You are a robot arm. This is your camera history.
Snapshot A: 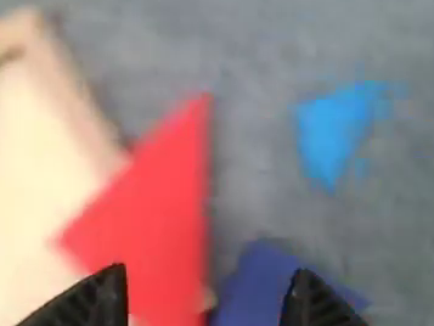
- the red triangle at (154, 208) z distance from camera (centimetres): 18.6
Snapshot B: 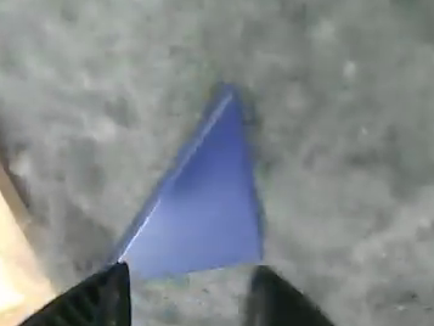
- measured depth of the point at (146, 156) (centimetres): 14.4
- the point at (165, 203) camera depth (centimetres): 14.7
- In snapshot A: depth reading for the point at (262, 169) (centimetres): 20.5
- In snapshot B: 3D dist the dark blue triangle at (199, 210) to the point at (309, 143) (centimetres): 3.3
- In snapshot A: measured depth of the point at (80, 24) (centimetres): 19.2
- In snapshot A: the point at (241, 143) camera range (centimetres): 20.3
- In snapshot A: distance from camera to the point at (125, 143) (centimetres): 19.3
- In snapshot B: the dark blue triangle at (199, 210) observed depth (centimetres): 14.9
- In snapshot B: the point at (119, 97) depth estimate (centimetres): 13.8
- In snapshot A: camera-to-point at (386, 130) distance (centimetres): 21.6
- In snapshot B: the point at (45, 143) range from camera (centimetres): 14.0
